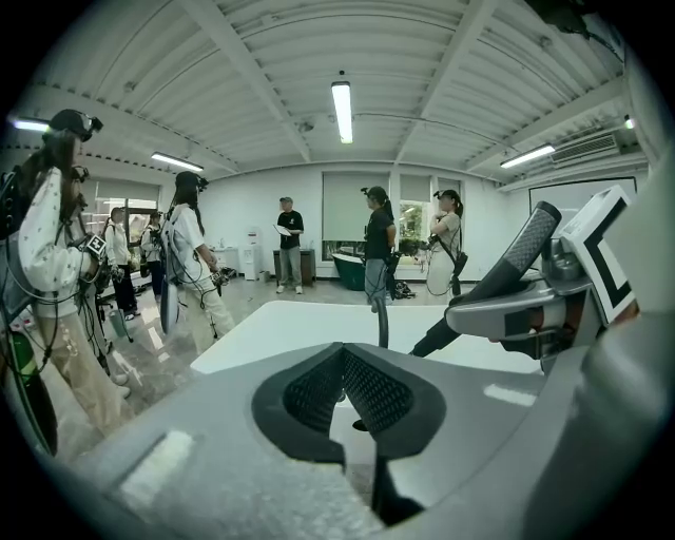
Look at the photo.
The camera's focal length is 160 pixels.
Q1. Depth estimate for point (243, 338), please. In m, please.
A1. Around 0.643 m

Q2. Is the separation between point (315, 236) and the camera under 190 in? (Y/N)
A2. Y

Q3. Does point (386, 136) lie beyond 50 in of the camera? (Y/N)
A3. Y

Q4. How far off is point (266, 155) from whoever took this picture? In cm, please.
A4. Around 286.8 cm

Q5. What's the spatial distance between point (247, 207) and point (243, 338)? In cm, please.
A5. Around 366.3 cm

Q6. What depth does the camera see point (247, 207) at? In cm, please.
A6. Around 335.7 cm

